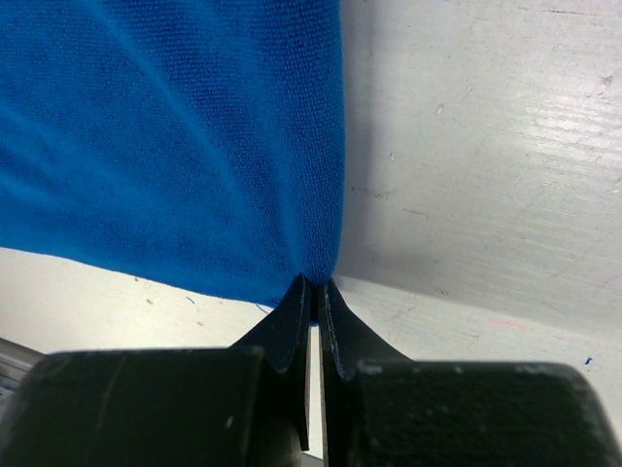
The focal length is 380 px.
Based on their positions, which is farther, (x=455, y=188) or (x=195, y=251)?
(x=195, y=251)

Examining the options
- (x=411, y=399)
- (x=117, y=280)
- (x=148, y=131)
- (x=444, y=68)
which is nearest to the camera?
(x=411, y=399)

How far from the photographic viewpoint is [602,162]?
10.4 centimetres

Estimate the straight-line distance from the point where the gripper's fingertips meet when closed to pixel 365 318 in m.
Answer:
0.033

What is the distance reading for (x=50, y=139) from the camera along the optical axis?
16.4 cm

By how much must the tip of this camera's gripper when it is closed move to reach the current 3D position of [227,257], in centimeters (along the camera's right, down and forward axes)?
(-3.8, -1.0, 1.7)

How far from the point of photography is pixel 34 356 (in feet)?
1.033

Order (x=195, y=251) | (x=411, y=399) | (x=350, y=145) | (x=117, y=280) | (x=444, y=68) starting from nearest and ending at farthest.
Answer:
(x=411, y=399) < (x=444, y=68) < (x=350, y=145) < (x=195, y=251) < (x=117, y=280)

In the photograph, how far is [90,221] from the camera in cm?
18.5

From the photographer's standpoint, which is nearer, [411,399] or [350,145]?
[411,399]

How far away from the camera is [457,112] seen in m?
0.108

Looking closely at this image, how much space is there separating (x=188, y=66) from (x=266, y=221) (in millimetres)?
58

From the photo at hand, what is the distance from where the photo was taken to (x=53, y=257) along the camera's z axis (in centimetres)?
21.7

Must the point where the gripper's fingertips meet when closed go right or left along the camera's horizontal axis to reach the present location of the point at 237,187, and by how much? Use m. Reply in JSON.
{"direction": "left", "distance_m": 0.029}

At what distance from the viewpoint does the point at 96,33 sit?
0.129 m

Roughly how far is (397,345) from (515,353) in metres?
0.048

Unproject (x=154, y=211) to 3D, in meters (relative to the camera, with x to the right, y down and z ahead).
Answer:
(-0.073, -0.012, 0.168)

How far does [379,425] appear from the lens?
0.031 m

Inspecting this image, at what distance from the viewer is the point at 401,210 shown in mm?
131

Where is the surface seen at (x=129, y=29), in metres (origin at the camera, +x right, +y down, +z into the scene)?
(-0.060, -0.067, 0.120)

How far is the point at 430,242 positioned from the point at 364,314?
49 millimetres

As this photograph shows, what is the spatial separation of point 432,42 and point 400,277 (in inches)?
3.25

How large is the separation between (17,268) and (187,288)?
134 mm

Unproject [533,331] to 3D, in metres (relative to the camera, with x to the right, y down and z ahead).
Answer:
(0.081, 0.035, 0.144)

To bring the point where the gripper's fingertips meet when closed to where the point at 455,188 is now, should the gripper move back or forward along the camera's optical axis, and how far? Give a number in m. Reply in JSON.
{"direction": "back", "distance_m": 0.029}

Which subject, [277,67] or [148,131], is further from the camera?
[148,131]

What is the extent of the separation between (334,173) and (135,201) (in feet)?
0.318
